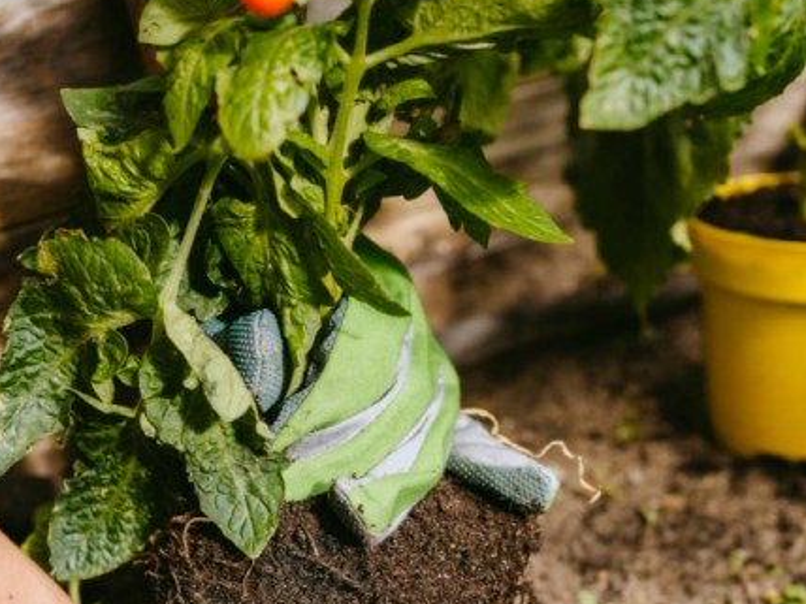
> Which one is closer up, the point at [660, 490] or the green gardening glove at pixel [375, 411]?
the green gardening glove at pixel [375, 411]
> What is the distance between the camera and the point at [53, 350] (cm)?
58.7 centimeters
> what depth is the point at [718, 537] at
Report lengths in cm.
80.9 centimeters
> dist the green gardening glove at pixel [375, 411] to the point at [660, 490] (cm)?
27.4 centimeters
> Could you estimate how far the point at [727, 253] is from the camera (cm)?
79.2 centimeters
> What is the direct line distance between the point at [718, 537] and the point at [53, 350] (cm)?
34.2 centimeters
